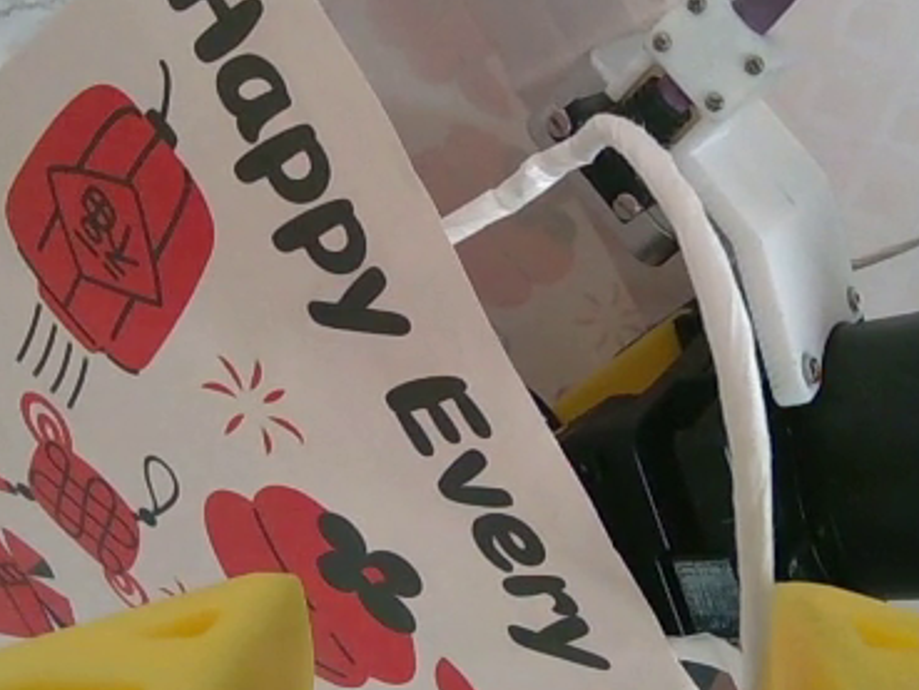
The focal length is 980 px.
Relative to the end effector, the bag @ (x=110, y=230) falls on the left.
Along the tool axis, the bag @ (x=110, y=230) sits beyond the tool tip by 10.3 cm.
